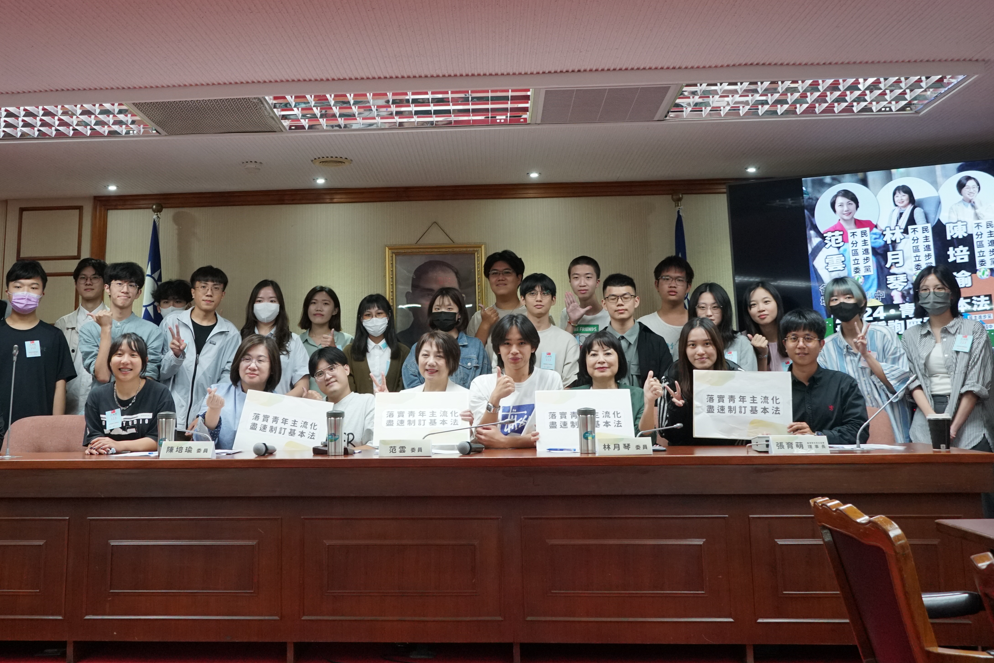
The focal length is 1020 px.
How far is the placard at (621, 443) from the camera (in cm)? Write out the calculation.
Opposite edges: (595, 445), (652, 445)
True span parallel to the image plane ≈ 23.2 cm
Span in the image = 652 − 595 = 57 px
Distance = focal length × true span ÷ span in the image = 1020 × 23.2 ÷ 57 = 415.2 cm
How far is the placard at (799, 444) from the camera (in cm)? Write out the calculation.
Opposite edges: (768, 444), (828, 444)
True span parallel to the image plane ≈ 24.0 cm
Span in the image = 828 − 768 = 60 px
Distance = focal length × true span ÷ span in the image = 1020 × 24.0 ÷ 60 = 408.0 cm
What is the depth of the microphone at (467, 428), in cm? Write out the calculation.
Opposite edges: (428, 433), (493, 426)
True span parallel to the image plane ≈ 27.3 cm
Span in the image = √((493 − 428)² + (433 − 426)²) = 65 px
Distance = focal length × true span ÷ span in the image = 1020 × 27.3 ÷ 65 = 428.4 cm
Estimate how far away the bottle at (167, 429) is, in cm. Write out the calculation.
Opposite edges: (166, 411), (166, 443)
True span parallel to the image plane ≈ 13.5 cm
Span in the image = 443 − 411 = 32 px
Distance = focal length × true span ÷ span in the image = 1020 × 13.5 ÷ 32 = 430.3 cm
